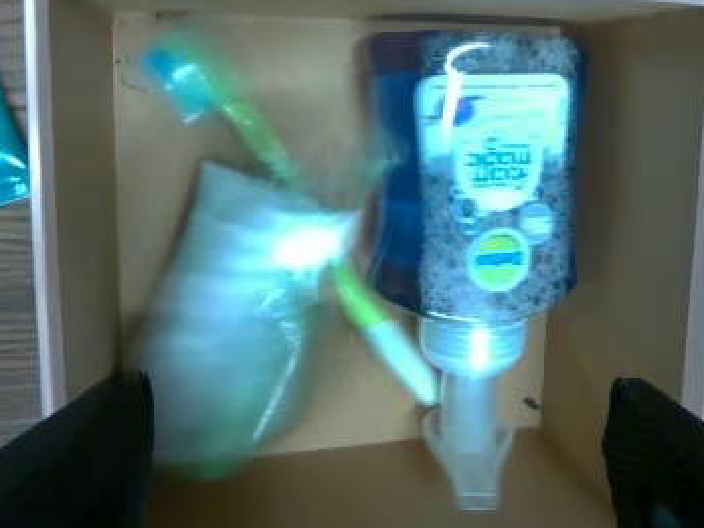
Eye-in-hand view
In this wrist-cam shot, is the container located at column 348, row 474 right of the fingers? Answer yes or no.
No
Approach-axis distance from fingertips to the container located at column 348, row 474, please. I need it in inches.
About 4.5 inches
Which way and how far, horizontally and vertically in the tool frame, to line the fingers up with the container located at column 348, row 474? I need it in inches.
Left by 0.5 inches and down by 6.1 inches
